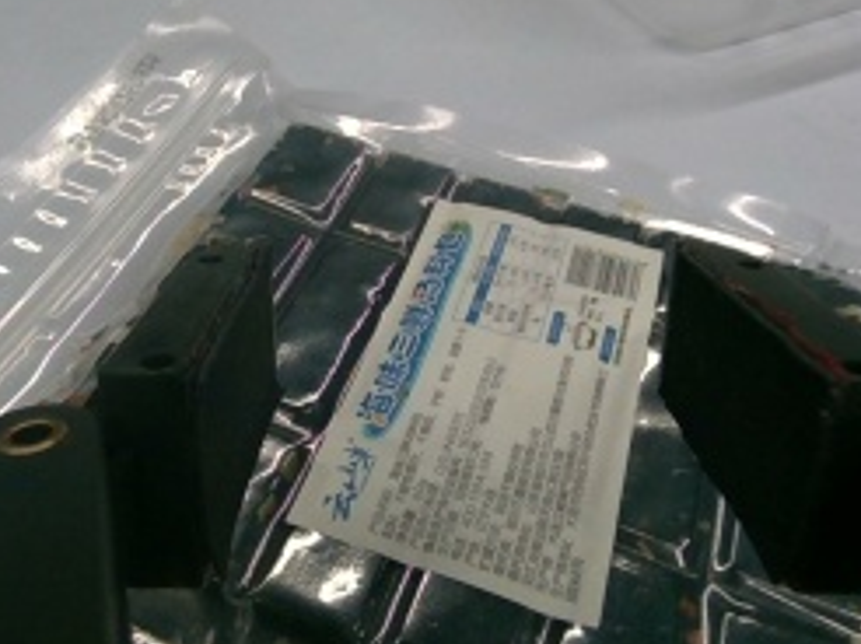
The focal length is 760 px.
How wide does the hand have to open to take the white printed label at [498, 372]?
Approx. 0.061m.
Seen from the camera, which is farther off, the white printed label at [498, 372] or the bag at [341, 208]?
The bag.
